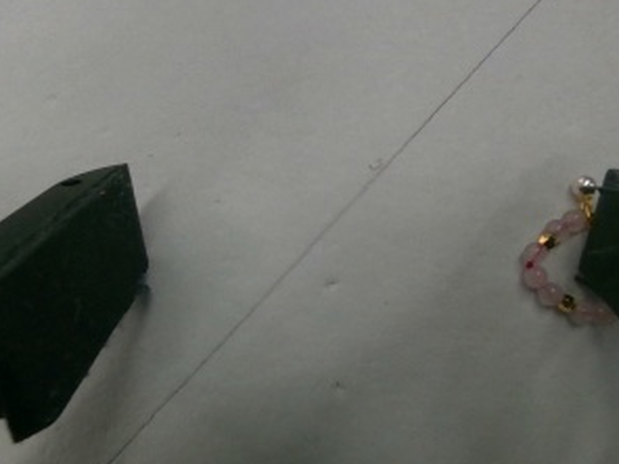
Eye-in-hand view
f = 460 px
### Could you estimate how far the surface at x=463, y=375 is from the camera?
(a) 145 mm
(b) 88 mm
(b)

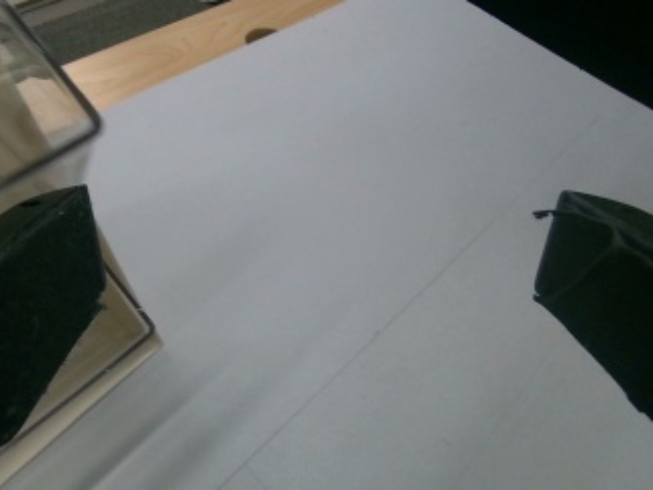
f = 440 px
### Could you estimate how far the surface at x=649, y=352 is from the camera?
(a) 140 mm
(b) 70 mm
(b)

